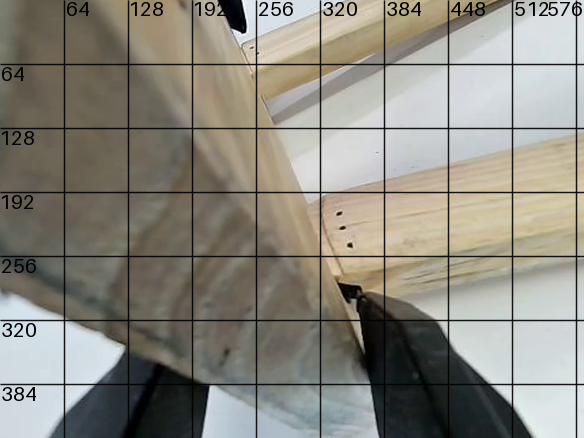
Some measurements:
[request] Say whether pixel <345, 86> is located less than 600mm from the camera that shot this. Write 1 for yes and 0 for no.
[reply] 1
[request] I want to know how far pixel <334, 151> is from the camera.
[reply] 218mm
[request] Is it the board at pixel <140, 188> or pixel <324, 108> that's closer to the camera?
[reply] the board at pixel <140, 188>
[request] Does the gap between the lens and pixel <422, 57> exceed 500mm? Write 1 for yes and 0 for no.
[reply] 0
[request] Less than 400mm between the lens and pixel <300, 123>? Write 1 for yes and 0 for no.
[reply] 1
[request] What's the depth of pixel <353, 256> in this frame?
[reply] 123mm
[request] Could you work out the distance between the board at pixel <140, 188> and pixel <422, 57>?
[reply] 242mm
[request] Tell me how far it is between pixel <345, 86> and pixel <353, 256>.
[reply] 166mm
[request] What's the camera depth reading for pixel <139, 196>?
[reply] 50mm
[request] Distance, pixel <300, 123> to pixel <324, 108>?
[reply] 18mm
